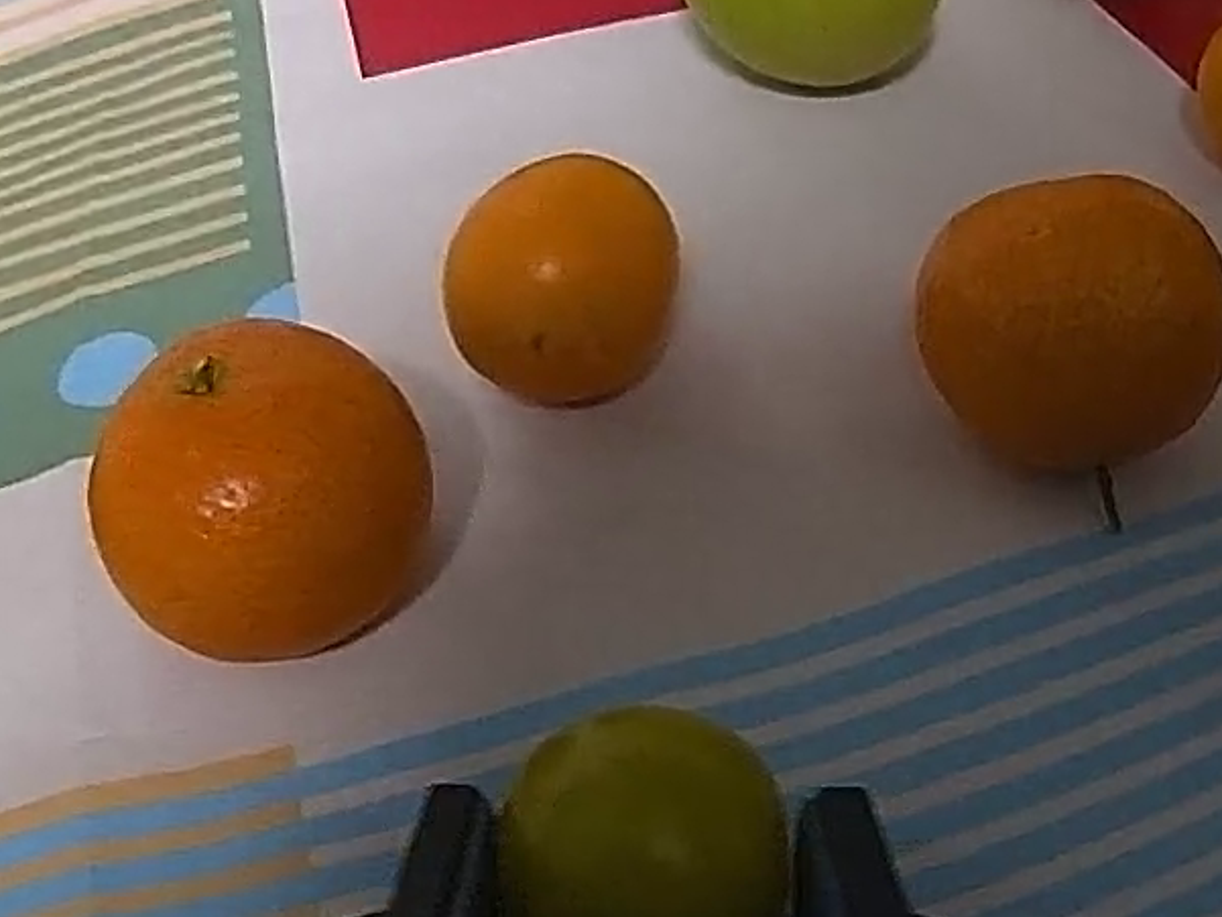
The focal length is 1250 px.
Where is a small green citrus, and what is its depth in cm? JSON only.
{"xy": [645, 854], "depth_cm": 10.7}
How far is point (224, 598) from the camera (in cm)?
13.3
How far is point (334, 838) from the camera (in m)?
0.13
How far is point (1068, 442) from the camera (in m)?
0.14
